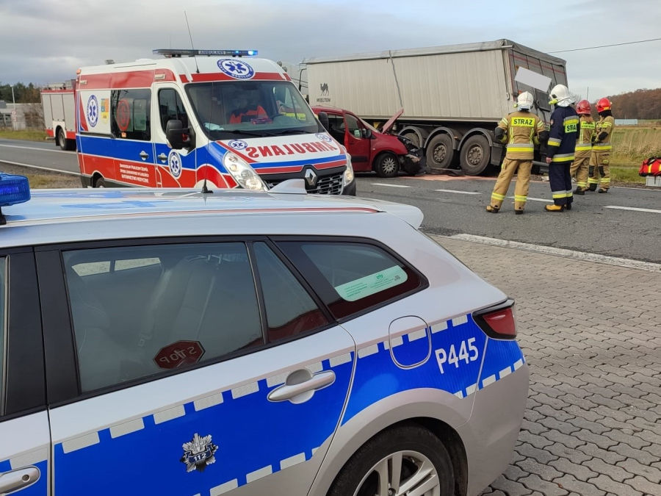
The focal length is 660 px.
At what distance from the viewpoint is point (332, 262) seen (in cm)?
246

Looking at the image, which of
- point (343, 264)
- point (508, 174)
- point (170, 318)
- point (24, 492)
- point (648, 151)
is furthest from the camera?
point (648, 151)

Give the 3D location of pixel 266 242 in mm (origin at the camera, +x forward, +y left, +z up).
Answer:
(2307, 224, 21)

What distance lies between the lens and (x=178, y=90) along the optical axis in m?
8.71

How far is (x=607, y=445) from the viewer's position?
3.62m

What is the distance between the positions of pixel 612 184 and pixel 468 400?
14150mm

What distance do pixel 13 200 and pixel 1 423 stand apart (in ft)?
2.16

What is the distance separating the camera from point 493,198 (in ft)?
36.3

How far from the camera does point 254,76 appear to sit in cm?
904

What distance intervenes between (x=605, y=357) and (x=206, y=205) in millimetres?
3521

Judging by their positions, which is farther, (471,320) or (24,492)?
(471,320)

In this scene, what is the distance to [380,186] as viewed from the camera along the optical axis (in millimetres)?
15172

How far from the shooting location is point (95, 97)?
408 inches

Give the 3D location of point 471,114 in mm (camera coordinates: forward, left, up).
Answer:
(17781, -3803, 3576)

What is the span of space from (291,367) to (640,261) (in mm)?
6751

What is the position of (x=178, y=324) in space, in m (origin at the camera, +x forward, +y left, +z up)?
(2.11, 0.48, -0.24)

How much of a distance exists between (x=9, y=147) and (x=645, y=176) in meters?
27.8

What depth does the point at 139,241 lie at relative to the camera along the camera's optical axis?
2088mm

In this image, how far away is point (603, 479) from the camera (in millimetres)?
3301

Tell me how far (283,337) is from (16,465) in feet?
2.87

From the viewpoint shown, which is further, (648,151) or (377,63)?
(648,151)

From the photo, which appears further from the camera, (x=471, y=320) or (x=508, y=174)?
(x=508, y=174)

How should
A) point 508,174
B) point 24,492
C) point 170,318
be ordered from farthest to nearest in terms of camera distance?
point 508,174
point 170,318
point 24,492
